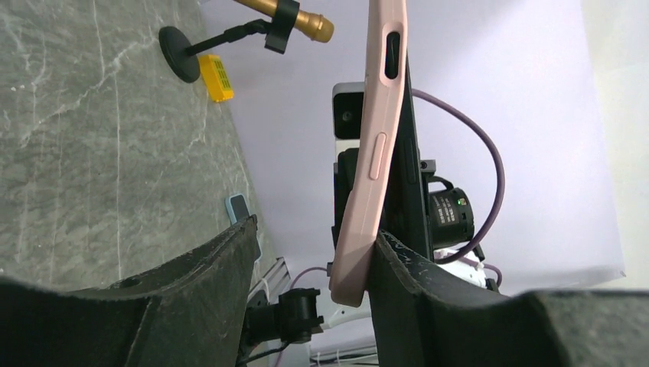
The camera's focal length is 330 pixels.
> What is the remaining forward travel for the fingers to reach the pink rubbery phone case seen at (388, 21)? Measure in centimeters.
4.8 cm.
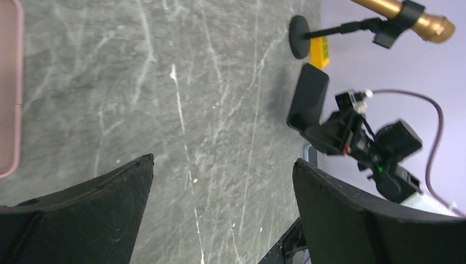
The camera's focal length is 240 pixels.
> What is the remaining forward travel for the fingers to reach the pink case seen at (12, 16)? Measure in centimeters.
12.0 cm.
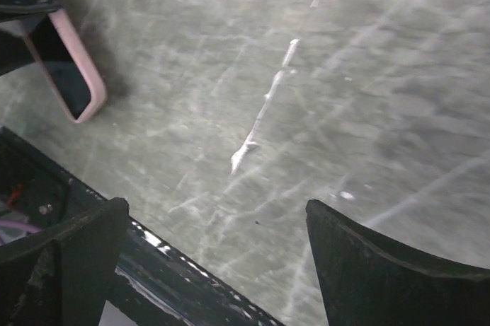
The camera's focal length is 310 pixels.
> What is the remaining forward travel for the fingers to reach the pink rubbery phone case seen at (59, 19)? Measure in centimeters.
16.3 cm.
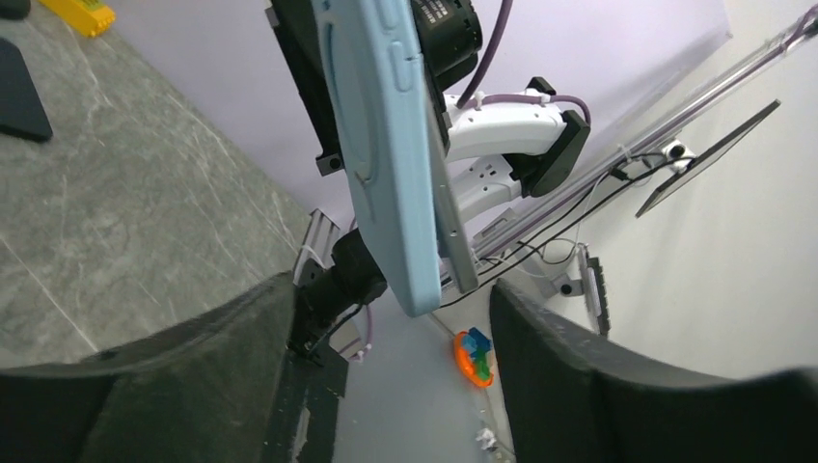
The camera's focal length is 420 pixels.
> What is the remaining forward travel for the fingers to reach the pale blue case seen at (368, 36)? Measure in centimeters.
1.7 cm.
